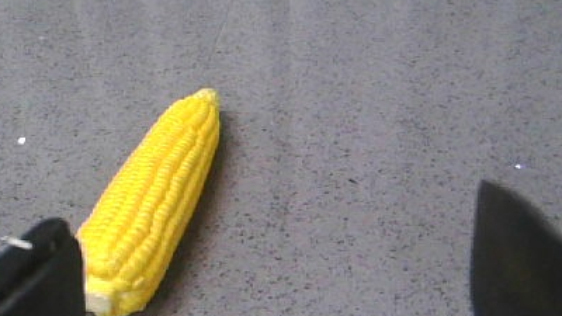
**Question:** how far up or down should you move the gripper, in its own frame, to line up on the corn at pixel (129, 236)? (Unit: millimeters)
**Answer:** The up/down offset of the corn at pixel (129, 236) from the tool axis, in gripper coordinates, is 125 mm down.

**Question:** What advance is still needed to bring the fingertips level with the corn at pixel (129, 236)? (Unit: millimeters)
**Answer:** Along the tool axis, the corn at pixel (129, 236) sits beyond the tool tip by 195 mm.

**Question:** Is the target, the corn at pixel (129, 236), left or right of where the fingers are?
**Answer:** Relative to the end effector, the corn at pixel (129, 236) falls on the left.

